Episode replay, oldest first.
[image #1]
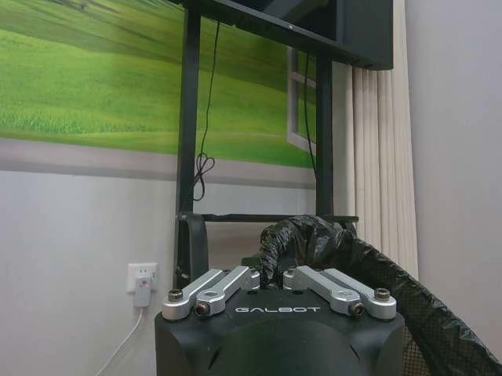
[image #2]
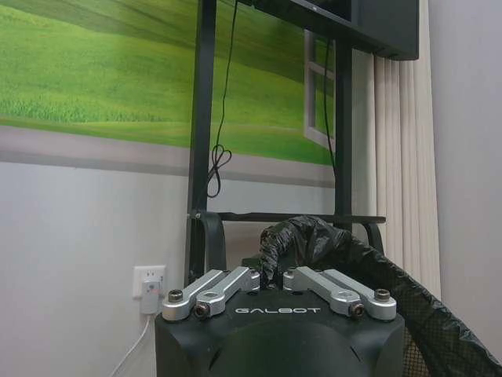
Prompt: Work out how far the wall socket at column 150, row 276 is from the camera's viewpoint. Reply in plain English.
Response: 0.834 m.

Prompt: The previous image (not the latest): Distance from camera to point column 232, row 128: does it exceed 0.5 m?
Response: yes

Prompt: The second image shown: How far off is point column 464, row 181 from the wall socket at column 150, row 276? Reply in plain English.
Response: I get 1.163 m.

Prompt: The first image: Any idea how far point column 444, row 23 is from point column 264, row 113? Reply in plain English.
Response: About 0.835 m apart.

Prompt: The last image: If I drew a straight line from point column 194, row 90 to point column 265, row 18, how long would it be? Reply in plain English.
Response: roughly 0.462 m

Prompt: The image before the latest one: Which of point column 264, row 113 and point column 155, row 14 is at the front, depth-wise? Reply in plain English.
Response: Point column 155, row 14, it seems.

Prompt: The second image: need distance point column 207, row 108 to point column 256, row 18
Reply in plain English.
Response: About 0.463 m, straight-line.

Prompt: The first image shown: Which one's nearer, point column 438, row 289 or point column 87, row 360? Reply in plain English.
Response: I'd say point column 87, row 360.

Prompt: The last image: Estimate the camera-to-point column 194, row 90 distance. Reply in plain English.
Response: That's 0.809 m.

